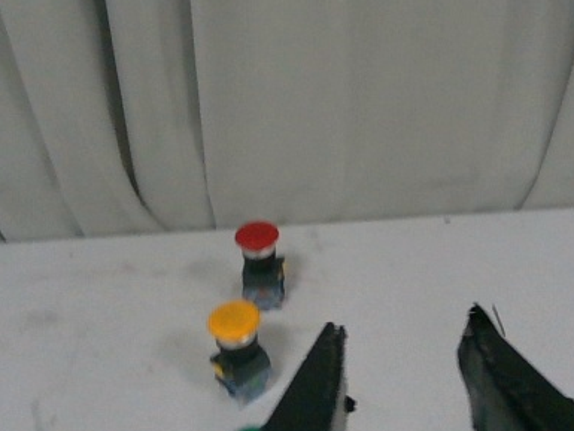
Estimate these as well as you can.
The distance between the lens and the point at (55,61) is 51 cm.
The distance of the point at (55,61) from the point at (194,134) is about 13 cm.
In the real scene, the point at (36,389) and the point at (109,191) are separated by 20 cm, point to point.
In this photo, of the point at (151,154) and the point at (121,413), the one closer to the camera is the point at (121,413).
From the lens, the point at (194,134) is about 56 cm away.
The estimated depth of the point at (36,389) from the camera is 49 cm.
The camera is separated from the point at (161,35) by 50 cm.
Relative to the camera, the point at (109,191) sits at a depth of 60 cm.
